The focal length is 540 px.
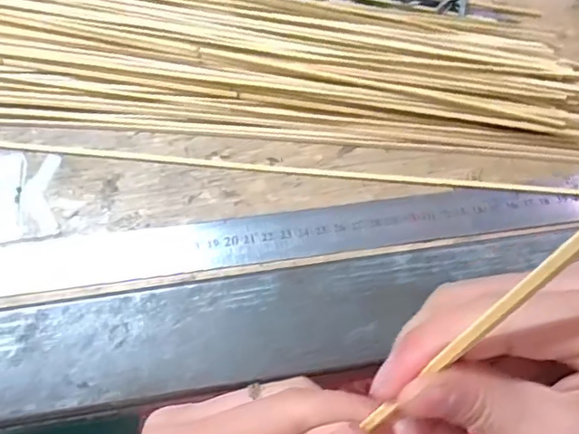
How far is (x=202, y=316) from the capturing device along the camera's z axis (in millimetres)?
283

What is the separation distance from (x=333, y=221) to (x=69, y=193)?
150 millimetres

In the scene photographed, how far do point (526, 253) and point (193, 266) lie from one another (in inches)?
7.17

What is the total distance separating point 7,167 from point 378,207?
215 mm

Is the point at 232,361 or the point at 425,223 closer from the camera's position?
the point at 232,361

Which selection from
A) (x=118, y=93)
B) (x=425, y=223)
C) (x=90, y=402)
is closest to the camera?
(x=90, y=402)

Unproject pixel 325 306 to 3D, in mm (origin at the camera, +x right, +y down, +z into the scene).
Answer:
(19, 46, 277)

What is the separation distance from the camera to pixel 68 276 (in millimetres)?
300

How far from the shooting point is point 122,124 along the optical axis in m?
0.336

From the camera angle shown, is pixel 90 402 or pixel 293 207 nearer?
pixel 90 402

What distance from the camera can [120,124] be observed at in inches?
13.23

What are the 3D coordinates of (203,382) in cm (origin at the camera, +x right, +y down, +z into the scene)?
(-4.1, 8.1, 26.8)

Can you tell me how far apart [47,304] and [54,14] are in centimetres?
18.1

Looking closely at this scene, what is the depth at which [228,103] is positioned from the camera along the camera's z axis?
332mm

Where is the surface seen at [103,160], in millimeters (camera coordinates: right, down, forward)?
(-107, -33, 329)

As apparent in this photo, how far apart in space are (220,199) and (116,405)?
119 mm

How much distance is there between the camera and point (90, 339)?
28.5 centimetres

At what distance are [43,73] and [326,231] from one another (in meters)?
0.196

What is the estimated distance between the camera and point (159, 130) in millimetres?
335

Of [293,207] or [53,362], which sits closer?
[53,362]

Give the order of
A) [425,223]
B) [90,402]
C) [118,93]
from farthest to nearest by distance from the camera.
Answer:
[118,93]
[425,223]
[90,402]

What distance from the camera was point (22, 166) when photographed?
331mm

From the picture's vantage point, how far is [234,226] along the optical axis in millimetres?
311
